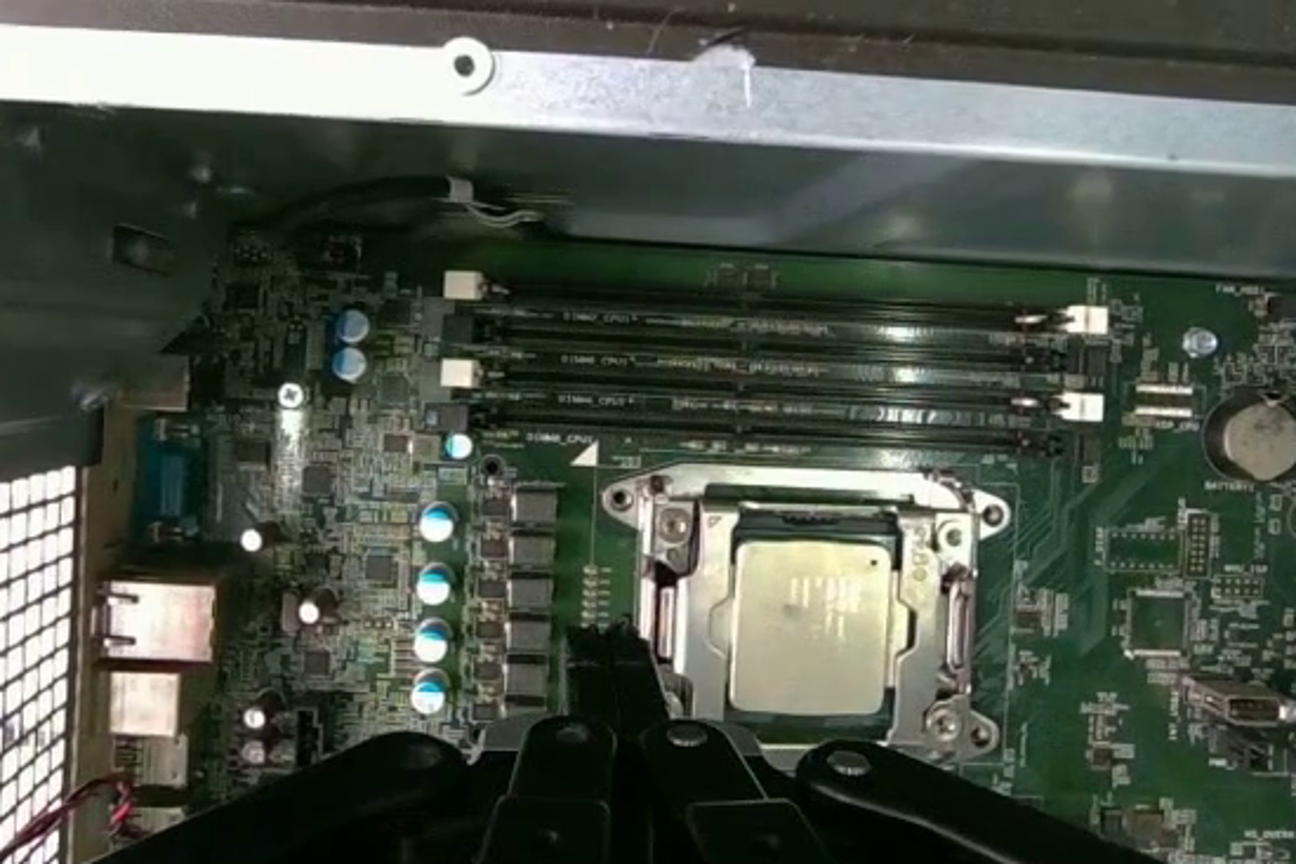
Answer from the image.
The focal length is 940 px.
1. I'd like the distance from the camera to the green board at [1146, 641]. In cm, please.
23.7 centimeters
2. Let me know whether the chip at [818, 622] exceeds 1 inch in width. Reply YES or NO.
YES
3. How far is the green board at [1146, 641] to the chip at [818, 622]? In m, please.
0.089 meters
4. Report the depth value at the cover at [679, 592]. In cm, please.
22.7 centimeters
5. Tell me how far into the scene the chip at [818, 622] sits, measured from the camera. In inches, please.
8.9 inches
